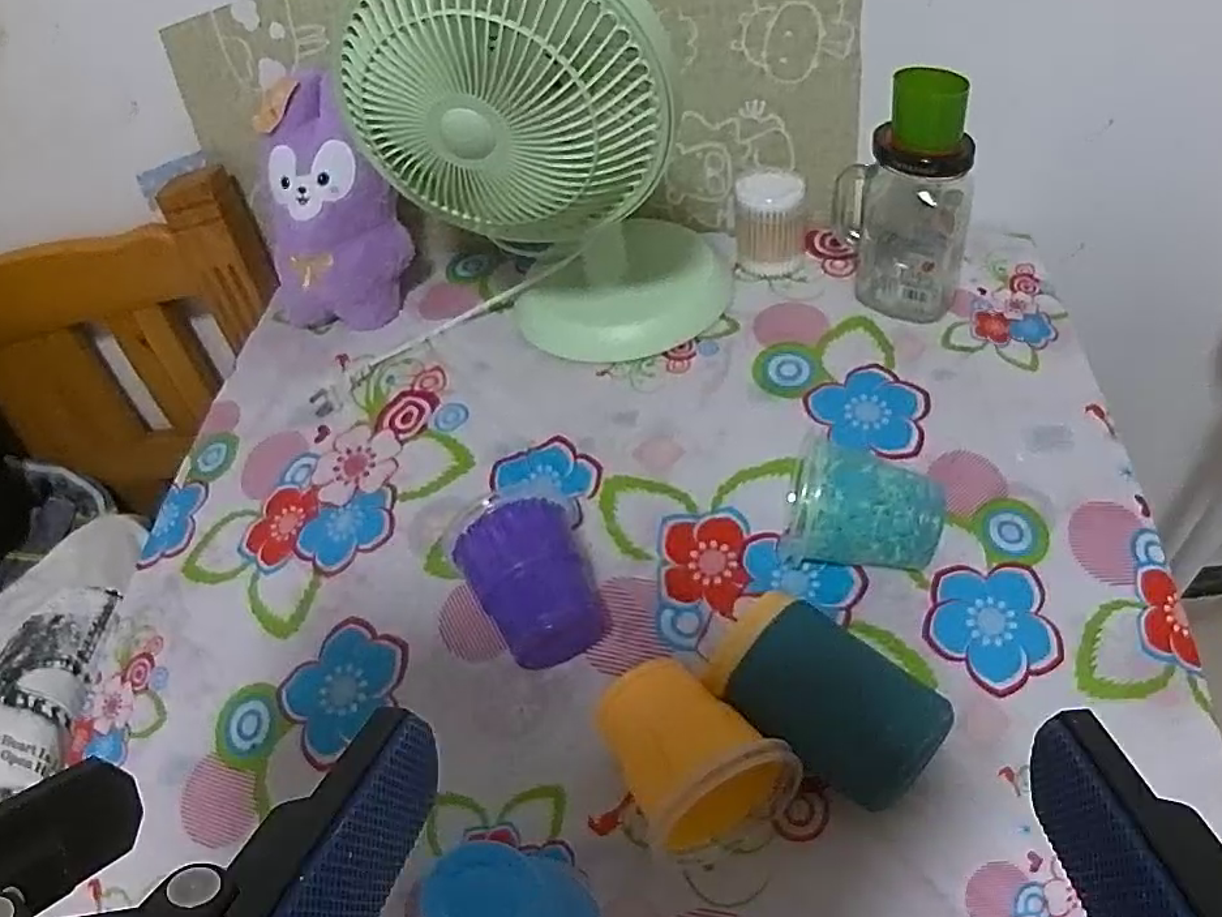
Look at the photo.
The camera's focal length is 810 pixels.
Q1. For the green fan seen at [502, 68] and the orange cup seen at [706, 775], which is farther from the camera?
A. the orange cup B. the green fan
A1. B

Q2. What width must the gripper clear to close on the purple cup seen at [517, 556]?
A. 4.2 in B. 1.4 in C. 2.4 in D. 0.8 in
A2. C

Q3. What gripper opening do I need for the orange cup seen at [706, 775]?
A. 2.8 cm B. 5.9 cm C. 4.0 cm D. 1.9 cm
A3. B

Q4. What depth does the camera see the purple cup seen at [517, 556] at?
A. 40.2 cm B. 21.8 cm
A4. A

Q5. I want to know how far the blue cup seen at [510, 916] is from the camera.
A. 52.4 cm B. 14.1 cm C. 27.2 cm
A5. C

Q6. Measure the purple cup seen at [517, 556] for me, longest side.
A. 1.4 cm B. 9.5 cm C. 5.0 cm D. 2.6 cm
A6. B

